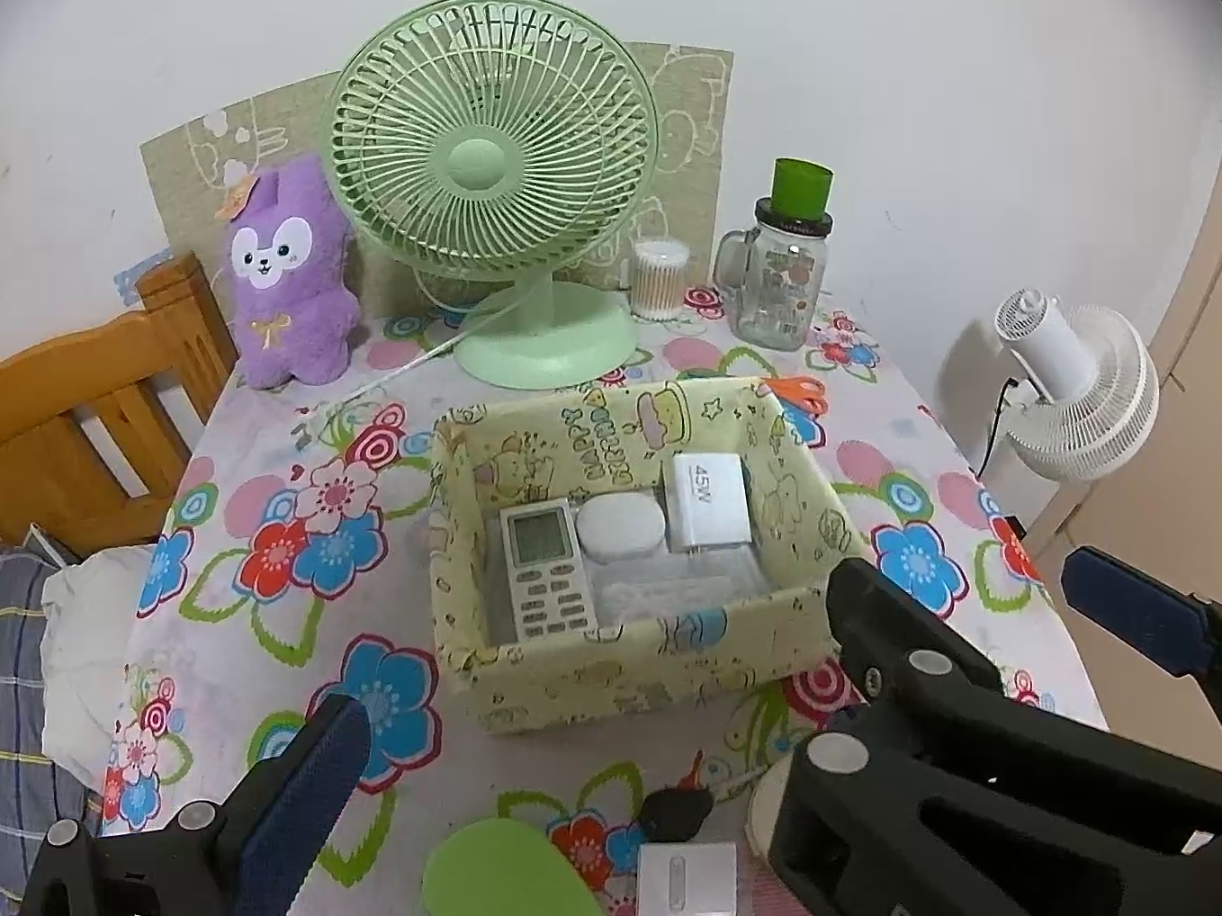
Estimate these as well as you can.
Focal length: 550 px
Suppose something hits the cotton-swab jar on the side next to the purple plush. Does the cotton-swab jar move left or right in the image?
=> right
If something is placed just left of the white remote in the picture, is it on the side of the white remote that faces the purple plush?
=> yes
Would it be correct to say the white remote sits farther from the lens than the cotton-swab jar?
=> no
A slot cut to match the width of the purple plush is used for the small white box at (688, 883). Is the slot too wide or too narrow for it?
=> too wide
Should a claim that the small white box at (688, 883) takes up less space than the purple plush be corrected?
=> no
